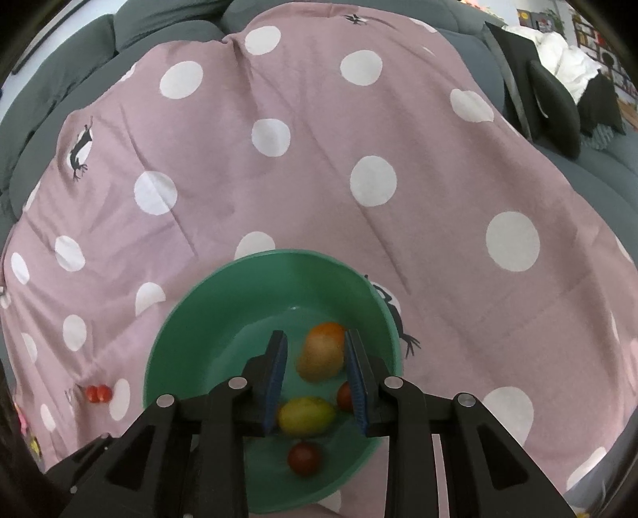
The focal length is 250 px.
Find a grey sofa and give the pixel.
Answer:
(60, 60)

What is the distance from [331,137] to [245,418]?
0.339 metres

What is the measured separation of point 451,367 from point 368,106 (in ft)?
1.082

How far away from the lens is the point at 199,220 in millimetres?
330

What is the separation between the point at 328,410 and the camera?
161mm

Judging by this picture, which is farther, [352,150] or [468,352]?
[352,150]

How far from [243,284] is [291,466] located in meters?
0.166

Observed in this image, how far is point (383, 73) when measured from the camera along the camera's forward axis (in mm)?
253

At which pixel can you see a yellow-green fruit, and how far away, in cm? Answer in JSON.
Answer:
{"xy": [306, 416], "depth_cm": 15.5}

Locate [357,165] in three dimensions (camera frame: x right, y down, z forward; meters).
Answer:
(0.053, -0.143, 0.301)

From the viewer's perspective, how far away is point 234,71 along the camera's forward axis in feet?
0.869

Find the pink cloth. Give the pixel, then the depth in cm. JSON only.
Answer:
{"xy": [319, 159], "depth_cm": 32.4}

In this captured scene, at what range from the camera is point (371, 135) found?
283mm

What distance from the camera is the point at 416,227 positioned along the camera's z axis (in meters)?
0.269

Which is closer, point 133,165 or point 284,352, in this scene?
point 284,352

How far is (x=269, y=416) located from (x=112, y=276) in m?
0.395

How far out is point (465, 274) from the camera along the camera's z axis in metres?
0.232

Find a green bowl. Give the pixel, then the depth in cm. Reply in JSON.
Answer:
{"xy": [279, 253], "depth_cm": 20.8}

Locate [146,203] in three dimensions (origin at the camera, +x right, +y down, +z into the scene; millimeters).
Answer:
(-244, -100, 278)

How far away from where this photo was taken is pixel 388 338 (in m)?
0.137

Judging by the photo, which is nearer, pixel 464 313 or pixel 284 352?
pixel 284 352
